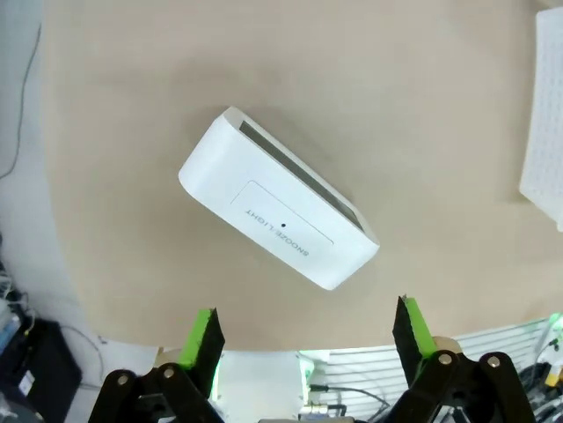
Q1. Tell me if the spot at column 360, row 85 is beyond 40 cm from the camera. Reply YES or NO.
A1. NO

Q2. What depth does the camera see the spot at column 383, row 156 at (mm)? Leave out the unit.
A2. 256

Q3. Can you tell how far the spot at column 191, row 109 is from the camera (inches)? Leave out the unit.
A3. 9.4

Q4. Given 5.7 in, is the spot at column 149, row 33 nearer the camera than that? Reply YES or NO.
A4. NO

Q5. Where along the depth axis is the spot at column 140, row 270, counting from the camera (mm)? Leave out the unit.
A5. 291

